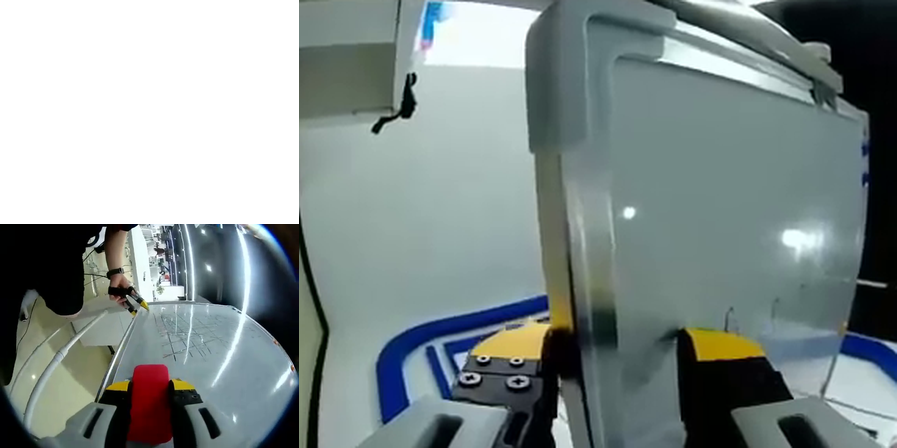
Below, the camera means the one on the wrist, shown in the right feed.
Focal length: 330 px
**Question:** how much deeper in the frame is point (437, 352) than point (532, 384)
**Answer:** 44.6 inches.

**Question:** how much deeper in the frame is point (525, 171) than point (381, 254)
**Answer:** 14.0 inches.

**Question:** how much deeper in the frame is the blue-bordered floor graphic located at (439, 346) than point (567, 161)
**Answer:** 45.5 inches.

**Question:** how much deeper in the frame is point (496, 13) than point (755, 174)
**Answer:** 41.9 inches.

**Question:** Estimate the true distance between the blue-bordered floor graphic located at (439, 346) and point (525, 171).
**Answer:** 35.3 inches.

